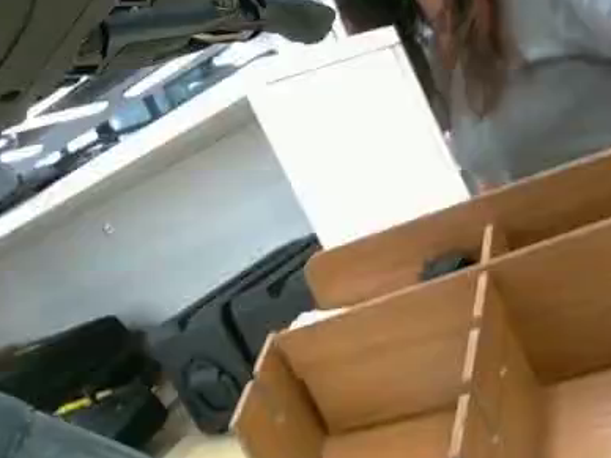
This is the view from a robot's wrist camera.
- camera distance difference the spot at (200, 427) vs the spot at (328, 166): 0.129 m
- the spot at (362, 164) vs the spot at (556, 155) nearer: the spot at (362, 164)
- the spot at (572, 139) distance to camera: 0.696 m
- the spot at (597, 95) range from camera: 0.680 m
- the spot at (399, 87) camera distance: 0.583 m
